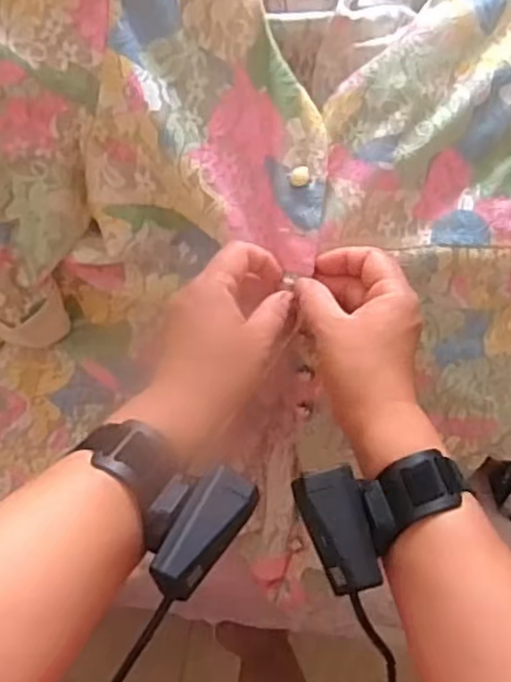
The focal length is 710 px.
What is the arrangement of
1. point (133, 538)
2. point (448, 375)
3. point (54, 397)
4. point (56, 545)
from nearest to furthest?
point (56, 545), point (133, 538), point (448, 375), point (54, 397)

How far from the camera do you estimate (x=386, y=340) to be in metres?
0.434

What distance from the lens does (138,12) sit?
0.481 meters

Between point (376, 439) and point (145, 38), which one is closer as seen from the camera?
point (376, 439)

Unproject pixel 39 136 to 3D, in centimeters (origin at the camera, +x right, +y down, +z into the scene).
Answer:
(-14.4, -13.9, 49.9)

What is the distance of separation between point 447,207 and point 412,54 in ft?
0.356

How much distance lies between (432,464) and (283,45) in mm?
310

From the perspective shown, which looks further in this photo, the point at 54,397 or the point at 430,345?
the point at 54,397

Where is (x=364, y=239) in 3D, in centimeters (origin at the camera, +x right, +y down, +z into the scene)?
(7.8, -7.2, 50.1)

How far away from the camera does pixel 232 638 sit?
113.2 centimetres

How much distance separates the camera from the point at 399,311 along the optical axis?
0.446 metres

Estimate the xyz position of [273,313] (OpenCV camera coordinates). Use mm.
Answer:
(13, -18, 475)

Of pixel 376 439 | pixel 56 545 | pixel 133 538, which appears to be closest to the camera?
pixel 56 545

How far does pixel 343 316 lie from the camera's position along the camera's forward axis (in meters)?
0.444

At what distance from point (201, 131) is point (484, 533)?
32.5 cm

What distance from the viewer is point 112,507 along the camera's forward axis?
1.191ft

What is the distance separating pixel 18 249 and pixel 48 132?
94mm

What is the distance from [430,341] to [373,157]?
0.142 meters

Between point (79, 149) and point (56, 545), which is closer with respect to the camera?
point (56, 545)

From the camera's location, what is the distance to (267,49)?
492 mm

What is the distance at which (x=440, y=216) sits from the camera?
50.2cm

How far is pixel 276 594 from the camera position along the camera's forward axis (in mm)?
658

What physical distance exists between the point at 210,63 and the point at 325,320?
202mm
